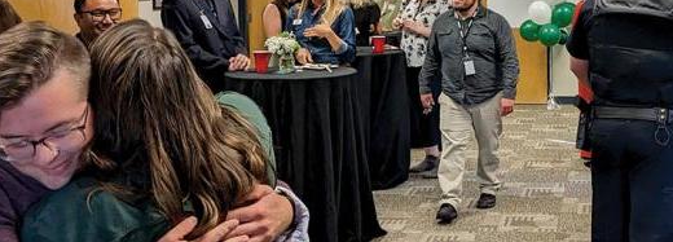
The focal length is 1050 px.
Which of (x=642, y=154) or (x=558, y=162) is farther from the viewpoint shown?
(x=558, y=162)

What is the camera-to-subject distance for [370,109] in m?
6.78

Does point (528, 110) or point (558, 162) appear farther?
point (528, 110)

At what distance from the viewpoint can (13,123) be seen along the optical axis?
1391mm

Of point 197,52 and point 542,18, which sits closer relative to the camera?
point 197,52

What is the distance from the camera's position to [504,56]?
571 cm

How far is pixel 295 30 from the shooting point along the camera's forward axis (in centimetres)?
618

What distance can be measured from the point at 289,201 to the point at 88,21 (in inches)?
118

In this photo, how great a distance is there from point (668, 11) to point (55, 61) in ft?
7.66

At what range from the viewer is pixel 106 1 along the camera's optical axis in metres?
4.58

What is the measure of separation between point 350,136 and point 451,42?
3.53 feet

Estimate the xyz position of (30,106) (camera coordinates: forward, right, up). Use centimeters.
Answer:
(139, -40, 2)

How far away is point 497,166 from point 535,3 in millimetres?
5167

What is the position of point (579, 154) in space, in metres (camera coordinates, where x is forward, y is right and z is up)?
(8.02, 1.87, -0.26)

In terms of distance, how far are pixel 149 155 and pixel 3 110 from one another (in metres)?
0.20

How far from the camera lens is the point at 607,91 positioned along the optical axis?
3394 mm

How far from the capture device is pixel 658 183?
3.36 meters

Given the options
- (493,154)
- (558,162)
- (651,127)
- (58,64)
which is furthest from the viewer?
(558,162)

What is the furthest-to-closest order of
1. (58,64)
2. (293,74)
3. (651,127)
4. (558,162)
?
(558,162), (293,74), (651,127), (58,64)

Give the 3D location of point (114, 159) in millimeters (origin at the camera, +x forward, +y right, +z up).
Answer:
(1452, -304, -53)

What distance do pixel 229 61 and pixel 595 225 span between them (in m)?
2.39

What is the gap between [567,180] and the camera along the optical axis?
7012 millimetres

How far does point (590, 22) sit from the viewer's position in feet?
11.3
